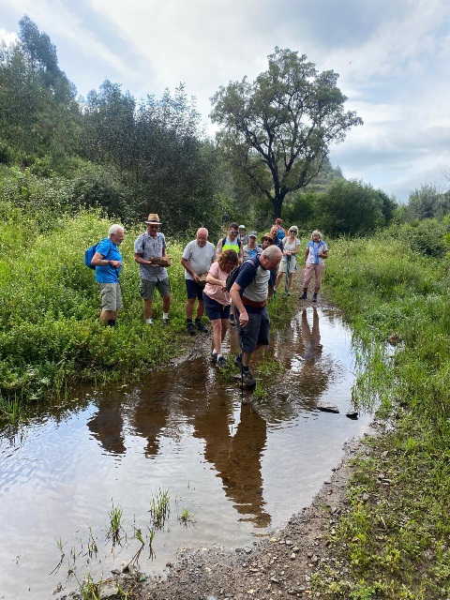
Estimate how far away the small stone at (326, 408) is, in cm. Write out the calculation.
Opposite edges: (316, 406), (339, 410)
Actual size: about 28.9 cm
Size in the image = sqrt((339 - 316)^2 + (410 - 406)^2) = 23 px
Focal length: about 410 px
Distance = focal length * actual size / size in the image = 410 * 28.9 / 23 = 515.2 cm
